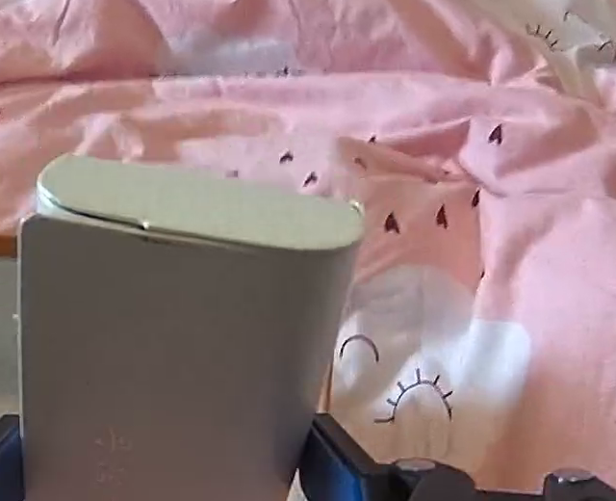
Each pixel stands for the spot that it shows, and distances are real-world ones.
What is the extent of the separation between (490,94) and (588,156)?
0.086m

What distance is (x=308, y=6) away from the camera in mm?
597

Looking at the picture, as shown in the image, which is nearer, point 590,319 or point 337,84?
point 590,319

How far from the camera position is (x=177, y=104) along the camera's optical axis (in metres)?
0.598

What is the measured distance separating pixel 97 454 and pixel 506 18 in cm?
61.1

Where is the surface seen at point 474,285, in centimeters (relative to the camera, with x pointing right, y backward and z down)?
(10.3, -43.4, 2.1)

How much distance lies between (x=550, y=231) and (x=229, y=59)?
0.345 m

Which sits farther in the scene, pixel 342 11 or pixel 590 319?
pixel 342 11

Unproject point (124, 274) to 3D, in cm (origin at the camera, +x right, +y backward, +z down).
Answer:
(-2.4, -9.2, 0.3)

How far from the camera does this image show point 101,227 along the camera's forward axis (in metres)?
0.088

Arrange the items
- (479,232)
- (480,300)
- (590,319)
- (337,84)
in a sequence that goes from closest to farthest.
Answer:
(590,319) < (480,300) < (479,232) < (337,84)

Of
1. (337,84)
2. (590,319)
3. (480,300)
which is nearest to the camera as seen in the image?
(590,319)

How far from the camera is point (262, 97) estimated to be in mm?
589

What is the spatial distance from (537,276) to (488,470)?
0.110m

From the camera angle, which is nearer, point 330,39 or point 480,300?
point 480,300

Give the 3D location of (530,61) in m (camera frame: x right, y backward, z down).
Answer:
(0.194, -0.581, -0.158)

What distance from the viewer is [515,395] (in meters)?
0.349

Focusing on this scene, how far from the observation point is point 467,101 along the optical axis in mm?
513

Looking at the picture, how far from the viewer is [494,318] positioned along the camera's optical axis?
0.394 metres

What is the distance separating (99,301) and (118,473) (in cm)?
3.4

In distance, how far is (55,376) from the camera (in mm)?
103

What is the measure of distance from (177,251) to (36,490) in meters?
0.055

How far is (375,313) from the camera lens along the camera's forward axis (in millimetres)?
424
